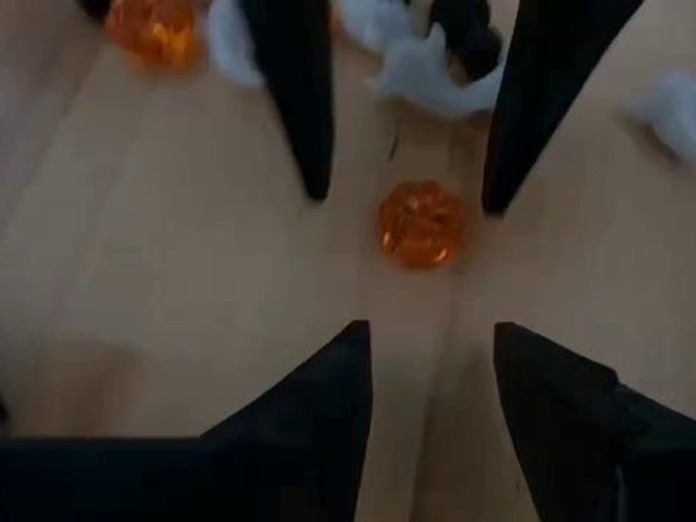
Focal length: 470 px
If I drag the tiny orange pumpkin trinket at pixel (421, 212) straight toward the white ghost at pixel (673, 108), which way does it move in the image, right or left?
Right

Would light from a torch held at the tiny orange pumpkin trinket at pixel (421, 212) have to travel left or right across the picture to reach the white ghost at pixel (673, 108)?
Right

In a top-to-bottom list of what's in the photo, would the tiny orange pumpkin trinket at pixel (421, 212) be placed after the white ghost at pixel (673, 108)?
Yes

